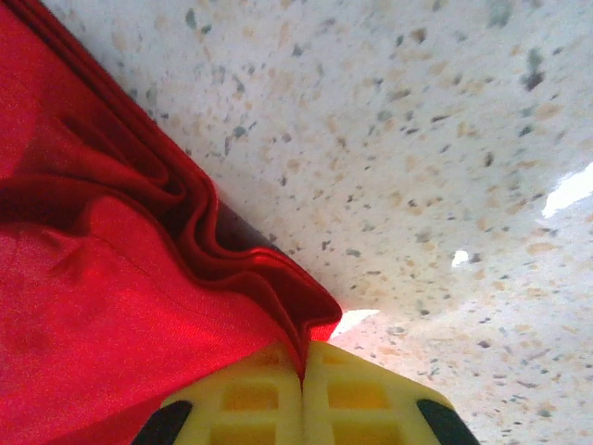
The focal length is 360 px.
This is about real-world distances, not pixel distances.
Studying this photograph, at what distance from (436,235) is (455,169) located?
1.6 cm

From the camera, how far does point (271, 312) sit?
0.296 feet

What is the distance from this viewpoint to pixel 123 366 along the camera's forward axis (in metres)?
0.119

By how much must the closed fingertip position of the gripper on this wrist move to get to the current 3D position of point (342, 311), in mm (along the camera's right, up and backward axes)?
(11, 11, -7)

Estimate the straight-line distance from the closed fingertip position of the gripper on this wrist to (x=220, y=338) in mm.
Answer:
23

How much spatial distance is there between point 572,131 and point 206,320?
0.089 meters

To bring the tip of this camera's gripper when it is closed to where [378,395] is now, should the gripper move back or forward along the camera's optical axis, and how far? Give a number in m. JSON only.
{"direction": "back", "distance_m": 0.024}

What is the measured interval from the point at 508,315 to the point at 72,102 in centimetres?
11.6

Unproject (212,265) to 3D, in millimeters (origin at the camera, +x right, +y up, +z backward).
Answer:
(-21, -10, -91)

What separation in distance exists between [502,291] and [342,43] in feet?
0.211

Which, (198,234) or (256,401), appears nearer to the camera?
(256,401)

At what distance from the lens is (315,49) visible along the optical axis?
7.0cm

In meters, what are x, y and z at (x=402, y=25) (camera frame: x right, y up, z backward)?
(0.018, 0.035, -0.063)

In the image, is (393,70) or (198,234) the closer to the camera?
(393,70)

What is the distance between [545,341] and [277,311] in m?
0.064

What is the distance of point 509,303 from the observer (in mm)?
83

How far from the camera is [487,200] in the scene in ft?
0.242

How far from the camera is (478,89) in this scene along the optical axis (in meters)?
0.065

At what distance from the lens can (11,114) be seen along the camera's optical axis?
0.088 metres

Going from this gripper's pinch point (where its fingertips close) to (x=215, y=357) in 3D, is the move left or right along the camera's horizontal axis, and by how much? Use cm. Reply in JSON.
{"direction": "left", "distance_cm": 2.5}

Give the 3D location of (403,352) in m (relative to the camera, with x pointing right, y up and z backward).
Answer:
(0.029, -0.035, -0.101)

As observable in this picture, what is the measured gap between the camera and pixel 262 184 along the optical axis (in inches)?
3.46

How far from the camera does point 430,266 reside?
3.34 inches

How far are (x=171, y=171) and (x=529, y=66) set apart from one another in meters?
0.078

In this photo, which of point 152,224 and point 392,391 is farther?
point 152,224
